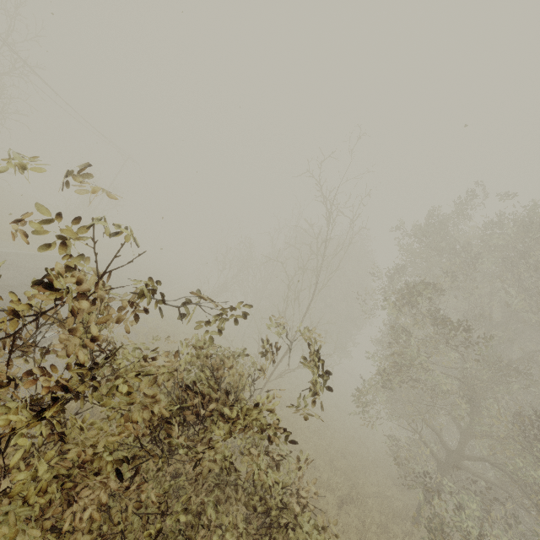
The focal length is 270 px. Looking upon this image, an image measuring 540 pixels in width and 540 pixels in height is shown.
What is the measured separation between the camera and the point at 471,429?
38.3 feet

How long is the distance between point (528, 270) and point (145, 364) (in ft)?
46.5

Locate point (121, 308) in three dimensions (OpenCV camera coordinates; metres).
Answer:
(-1.37, 0.35, 2.48)

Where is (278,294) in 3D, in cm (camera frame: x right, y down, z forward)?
(96, 270, 2930)

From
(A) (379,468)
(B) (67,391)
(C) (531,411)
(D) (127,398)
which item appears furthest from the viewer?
(A) (379,468)

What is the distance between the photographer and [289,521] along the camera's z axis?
13.8ft

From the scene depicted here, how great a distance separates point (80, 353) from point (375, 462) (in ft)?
63.8

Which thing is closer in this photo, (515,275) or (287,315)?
(515,275)

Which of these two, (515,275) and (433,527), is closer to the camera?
(433,527)

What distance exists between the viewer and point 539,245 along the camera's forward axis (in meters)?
11.3

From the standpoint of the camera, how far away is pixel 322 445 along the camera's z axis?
1389 cm

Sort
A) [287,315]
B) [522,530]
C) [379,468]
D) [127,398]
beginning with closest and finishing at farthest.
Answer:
1. [127,398]
2. [522,530]
3. [379,468]
4. [287,315]

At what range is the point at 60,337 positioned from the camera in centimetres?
292

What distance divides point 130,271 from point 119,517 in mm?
29120

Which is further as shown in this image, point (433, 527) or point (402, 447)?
point (402, 447)

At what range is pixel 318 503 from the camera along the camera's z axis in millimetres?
9438

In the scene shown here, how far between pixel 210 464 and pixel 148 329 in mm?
14219

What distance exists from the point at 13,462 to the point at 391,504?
1599 centimetres

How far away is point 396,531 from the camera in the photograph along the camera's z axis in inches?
411

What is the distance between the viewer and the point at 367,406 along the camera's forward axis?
12508 millimetres

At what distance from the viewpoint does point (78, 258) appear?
2.09m
